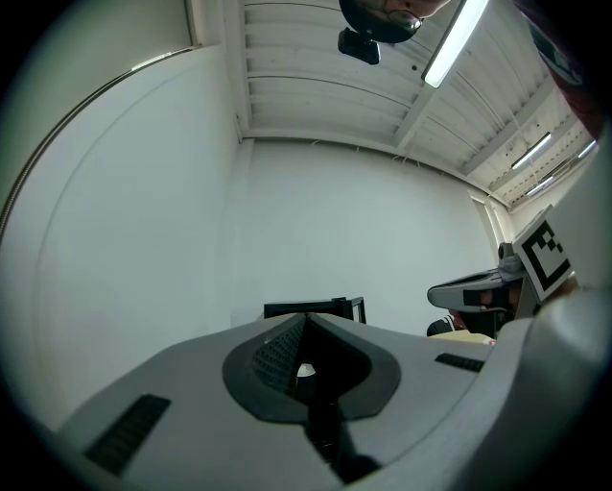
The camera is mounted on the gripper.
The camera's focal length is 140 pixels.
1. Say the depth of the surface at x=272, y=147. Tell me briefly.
From where the picture was taken, the surface at x=272, y=147 is about 162.2 cm away.
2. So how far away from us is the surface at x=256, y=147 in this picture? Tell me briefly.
From the lens, the surface at x=256, y=147 is about 158.6 cm away.
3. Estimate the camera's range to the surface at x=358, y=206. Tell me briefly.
The distance between the lens and the surface at x=358, y=206 is 149.1 cm.
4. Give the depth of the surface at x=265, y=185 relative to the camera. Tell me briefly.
From where the picture was taken, the surface at x=265, y=185 is about 140.6 cm away.
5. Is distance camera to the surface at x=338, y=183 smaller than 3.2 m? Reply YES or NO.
YES
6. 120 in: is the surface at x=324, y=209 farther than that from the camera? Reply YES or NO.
NO
